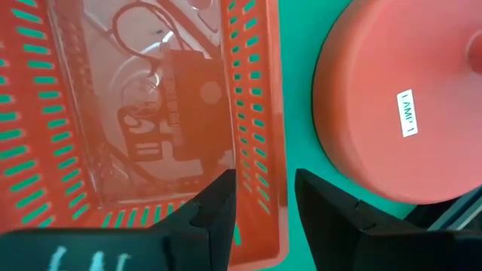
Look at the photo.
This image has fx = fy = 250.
### how much left or right till im lined up with the basket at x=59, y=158
I need it in cm.
left: 9.9

### How deep is the basket relative to the fingertips, in the gripper's pointing direction in cm? Leave out the unit.
1.0

